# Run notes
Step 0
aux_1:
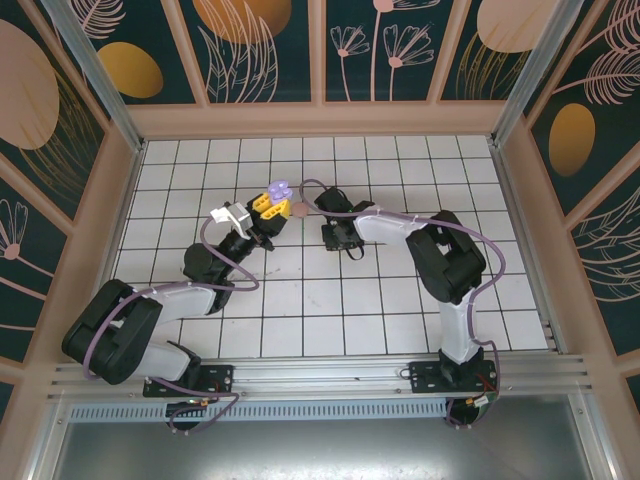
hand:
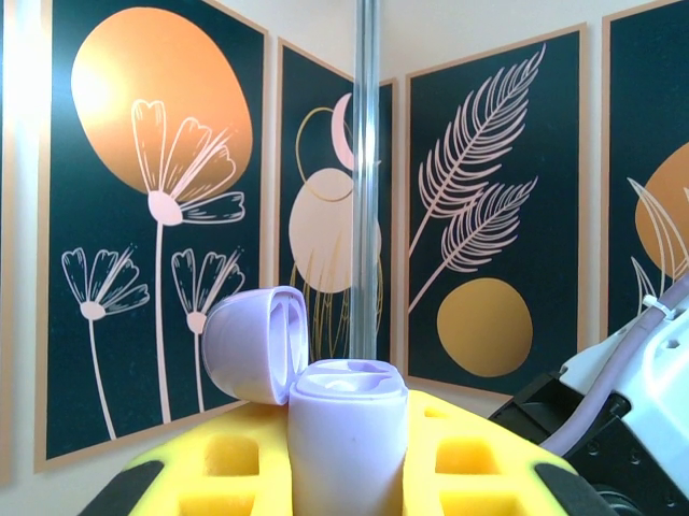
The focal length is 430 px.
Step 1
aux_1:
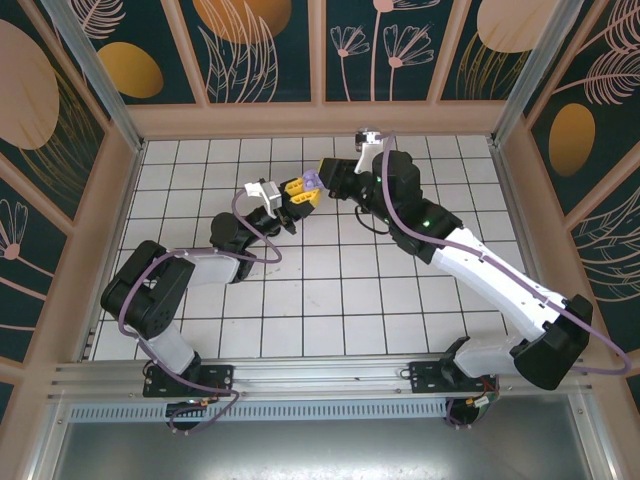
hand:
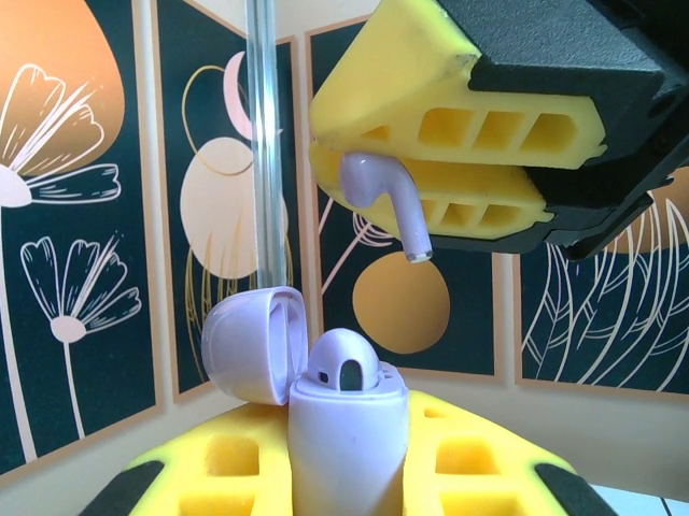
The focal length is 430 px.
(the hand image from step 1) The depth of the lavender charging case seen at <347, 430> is 63 millimetres.
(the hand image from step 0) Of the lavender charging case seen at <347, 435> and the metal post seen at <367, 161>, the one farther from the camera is the metal post.
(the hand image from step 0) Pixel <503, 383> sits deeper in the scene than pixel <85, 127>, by 249 millimetres.
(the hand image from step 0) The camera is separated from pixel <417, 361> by 858 millimetres.
